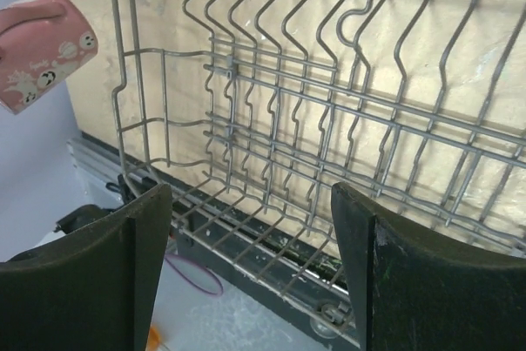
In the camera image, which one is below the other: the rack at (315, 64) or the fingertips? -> In the camera image, the fingertips are below the rack at (315, 64).
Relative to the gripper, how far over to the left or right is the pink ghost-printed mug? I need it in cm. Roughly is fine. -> Roughly 22cm left.
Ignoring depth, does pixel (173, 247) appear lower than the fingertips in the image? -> Yes.
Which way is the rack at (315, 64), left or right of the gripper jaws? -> The answer is right.
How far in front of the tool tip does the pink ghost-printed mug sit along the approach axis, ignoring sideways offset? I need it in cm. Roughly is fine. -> Approx. 20cm.
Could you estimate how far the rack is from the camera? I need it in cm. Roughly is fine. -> 31cm.
